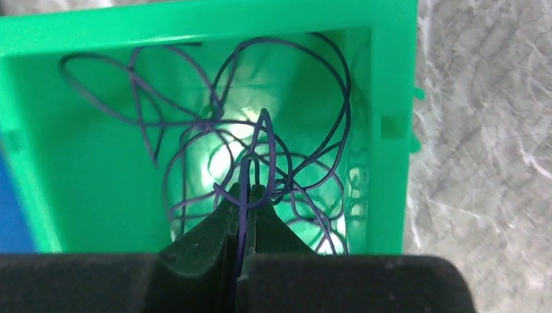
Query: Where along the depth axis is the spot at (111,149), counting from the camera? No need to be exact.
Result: I'd say 0.14 metres.
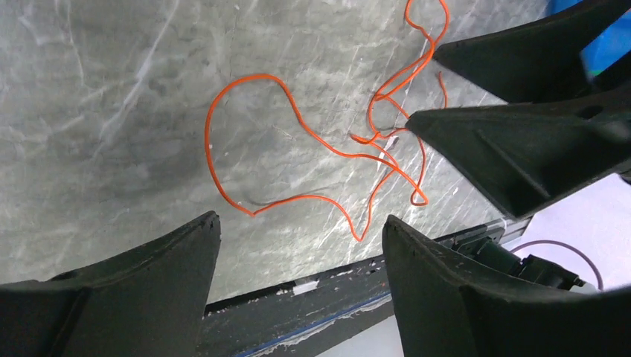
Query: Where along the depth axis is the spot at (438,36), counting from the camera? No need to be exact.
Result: I'd say 0.24 metres.
